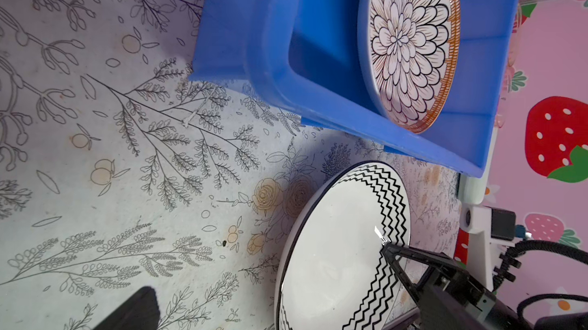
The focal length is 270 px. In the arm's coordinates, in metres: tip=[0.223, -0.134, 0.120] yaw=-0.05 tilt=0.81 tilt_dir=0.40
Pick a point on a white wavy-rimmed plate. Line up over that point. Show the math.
White wavy-rimmed plate: pixel (336, 283)
Going straight down, the gripper lands at: (165, 210)
Gap right in the picture: about 0.174 m
Gap up in the picture: about -0.122 m
Picture right, in the arm's axes = (cos(yaw), sin(yaw)) = (cos(-0.05), sin(-0.05)) = (0.999, -0.050)
Picture up, in the arm's axes = (-sin(yaw), cos(yaw)) = (0.050, 0.999)
Move = gap right * picture right + gap up * picture up = 0.174 * (0.999, -0.050) + (-0.122) * (0.050, 0.999) = (0.168, -0.131) m
New position = tip + move = (0.223, -0.134) + (0.168, -0.131) = (0.391, -0.265) m
Length of the move = sqrt(0.168^2 + (-0.131)^2) = 0.213 m
Lined up to begin with (within 0.02 m)? 0.213 >= 0.02, so no
